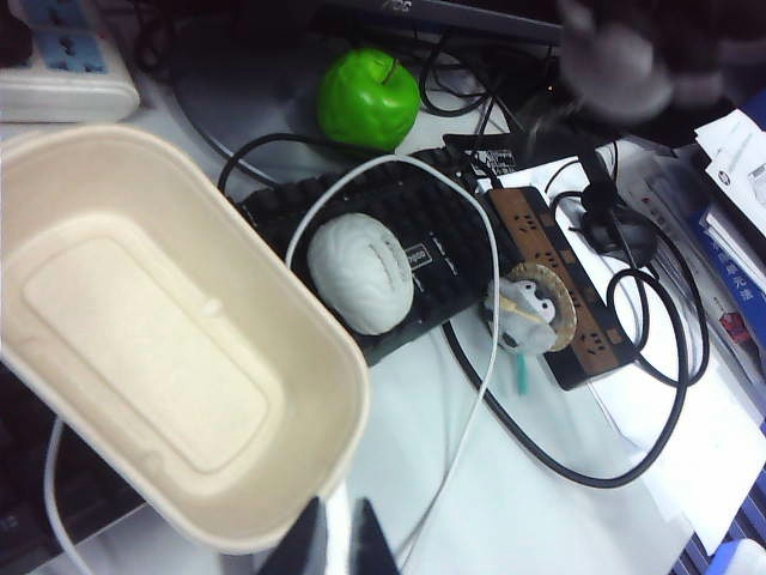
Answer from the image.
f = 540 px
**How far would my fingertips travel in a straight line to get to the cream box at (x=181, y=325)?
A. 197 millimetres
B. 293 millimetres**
A. 197 millimetres

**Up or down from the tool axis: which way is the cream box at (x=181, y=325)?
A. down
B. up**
A. down

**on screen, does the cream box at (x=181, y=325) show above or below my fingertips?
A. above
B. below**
A. above

